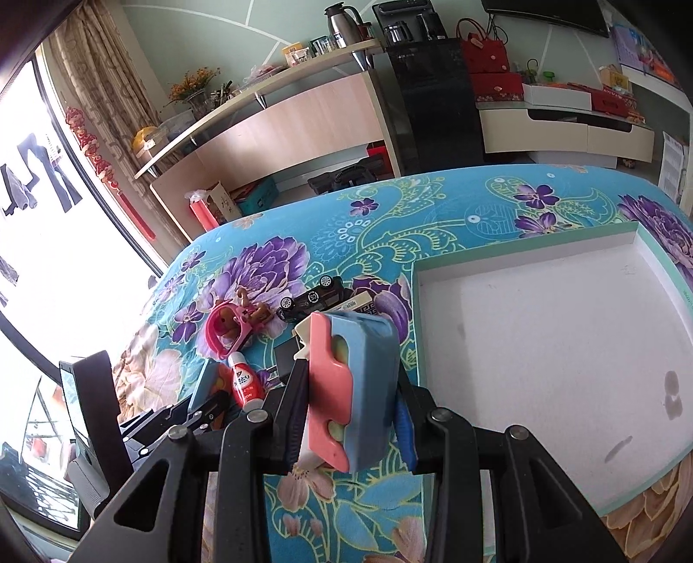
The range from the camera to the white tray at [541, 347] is 16.1 centimeters.
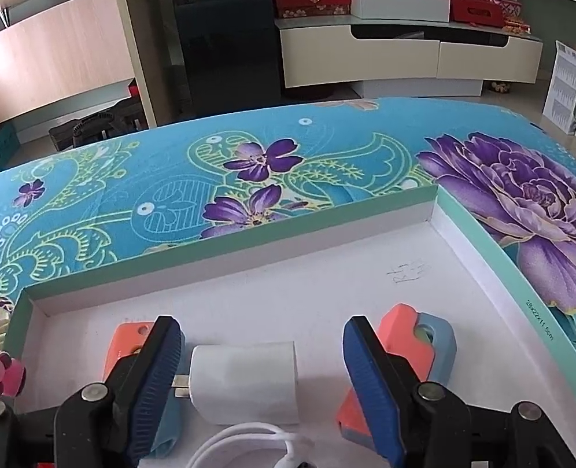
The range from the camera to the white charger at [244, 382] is 12.6 centimeters.
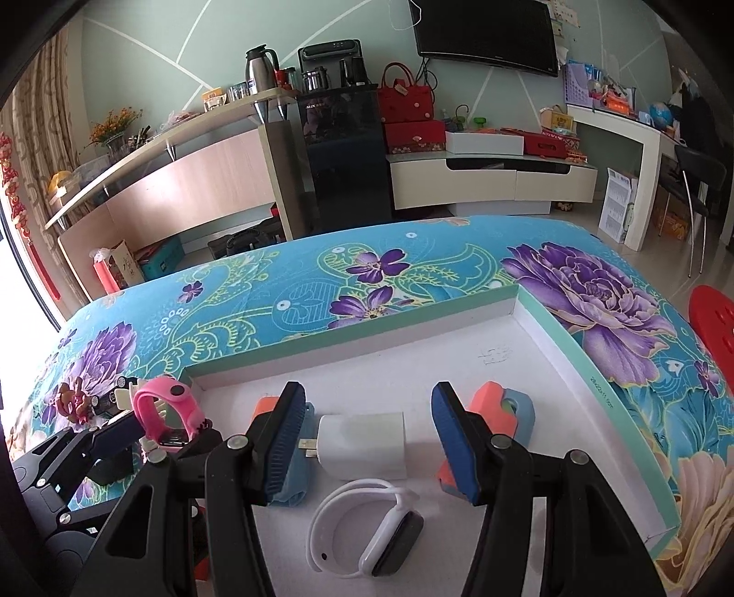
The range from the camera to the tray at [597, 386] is 13.3 centimeters.
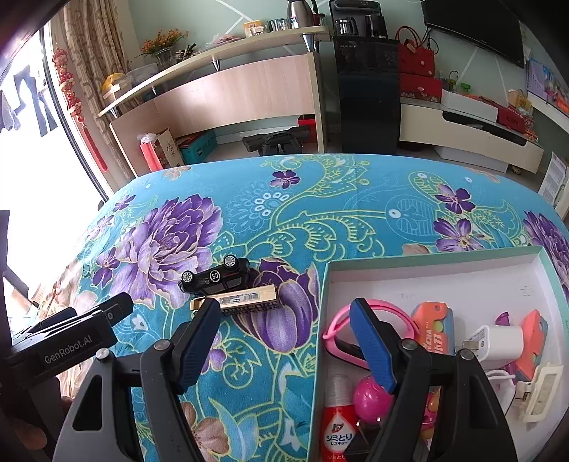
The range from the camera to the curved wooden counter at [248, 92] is 110.3 centimeters.
